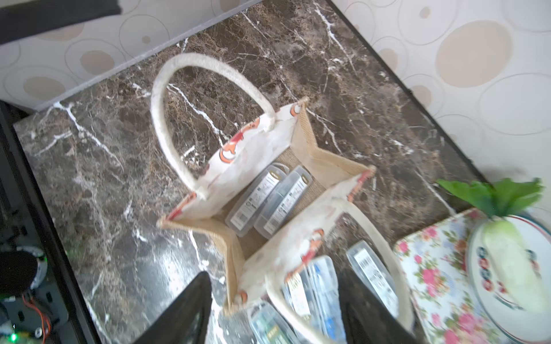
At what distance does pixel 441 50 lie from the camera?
0.38 meters

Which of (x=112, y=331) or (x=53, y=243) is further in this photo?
(x=53, y=243)

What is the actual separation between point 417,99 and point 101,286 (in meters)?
0.71

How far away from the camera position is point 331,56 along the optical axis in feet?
1.46

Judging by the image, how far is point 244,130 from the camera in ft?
0.78

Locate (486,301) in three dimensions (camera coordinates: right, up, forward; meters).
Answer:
(0.356, -0.205, 0.323)

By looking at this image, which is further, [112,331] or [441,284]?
[441,284]

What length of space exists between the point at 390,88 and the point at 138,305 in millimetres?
619

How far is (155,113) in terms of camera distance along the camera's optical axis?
173 millimetres

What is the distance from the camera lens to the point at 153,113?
173mm

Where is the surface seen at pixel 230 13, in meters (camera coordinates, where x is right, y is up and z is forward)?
(-0.117, 0.390, 0.512)

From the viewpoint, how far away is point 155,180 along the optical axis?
1.162ft

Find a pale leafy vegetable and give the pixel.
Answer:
[513, 268]

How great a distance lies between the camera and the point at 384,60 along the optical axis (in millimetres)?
474

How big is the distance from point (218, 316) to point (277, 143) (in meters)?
0.28

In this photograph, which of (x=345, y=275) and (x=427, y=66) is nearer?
(x=345, y=275)

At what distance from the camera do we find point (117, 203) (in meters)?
0.34

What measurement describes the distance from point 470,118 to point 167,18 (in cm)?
68.1
